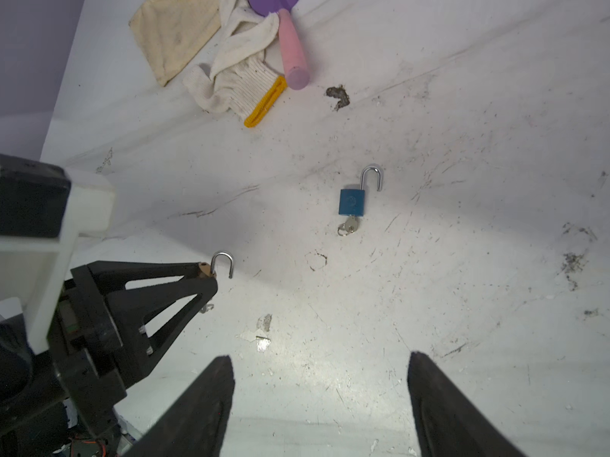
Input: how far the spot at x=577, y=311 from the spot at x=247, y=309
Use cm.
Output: Around 29.8 cm.
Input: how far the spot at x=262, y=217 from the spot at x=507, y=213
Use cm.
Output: Around 24.1 cm.
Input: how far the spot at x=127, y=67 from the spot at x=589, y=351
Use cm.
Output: Around 63.5 cm.
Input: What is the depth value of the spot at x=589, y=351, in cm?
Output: Around 18.6 cm.
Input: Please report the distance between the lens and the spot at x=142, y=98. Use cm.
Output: Around 39.4 cm.
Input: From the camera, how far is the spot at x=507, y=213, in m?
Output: Around 0.212 m.
